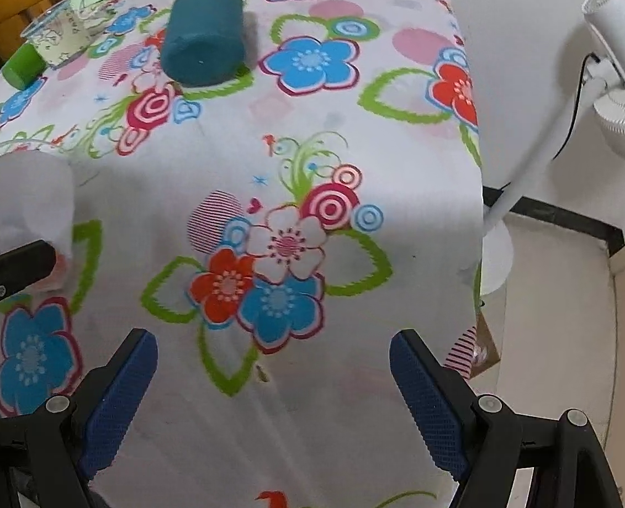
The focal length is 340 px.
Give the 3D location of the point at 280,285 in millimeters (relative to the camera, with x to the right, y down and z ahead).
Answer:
(-16, 15, 165)

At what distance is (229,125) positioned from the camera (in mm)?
211

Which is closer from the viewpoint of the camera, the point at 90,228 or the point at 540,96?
the point at 90,228

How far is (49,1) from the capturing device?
467 millimetres

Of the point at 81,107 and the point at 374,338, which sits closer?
the point at 374,338

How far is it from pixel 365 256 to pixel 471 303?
2.38 inches

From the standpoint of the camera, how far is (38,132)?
23.6cm

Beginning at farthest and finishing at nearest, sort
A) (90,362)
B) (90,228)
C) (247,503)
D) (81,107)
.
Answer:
(81,107)
(90,228)
(90,362)
(247,503)

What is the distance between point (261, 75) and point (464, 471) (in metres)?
0.261

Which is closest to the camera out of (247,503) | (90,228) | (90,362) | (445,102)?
(247,503)

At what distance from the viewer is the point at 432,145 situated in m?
0.196

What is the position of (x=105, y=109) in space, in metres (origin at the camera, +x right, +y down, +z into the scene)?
(-0.176, -0.126, 0.235)

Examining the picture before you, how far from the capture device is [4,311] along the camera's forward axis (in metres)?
0.163

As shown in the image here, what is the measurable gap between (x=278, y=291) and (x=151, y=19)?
0.373m

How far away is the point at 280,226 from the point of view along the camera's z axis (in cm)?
17.8

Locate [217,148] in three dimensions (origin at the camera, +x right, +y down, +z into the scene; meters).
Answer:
(-0.059, -0.067, 0.203)

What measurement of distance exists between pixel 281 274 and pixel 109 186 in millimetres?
137

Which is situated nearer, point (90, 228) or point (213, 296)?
point (213, 296)

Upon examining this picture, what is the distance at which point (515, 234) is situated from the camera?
0.949 meters

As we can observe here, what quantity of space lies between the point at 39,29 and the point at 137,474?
43.7 cm

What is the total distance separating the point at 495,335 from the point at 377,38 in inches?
33.22

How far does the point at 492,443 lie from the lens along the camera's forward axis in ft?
0.198

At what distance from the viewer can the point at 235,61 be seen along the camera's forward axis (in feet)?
0.700
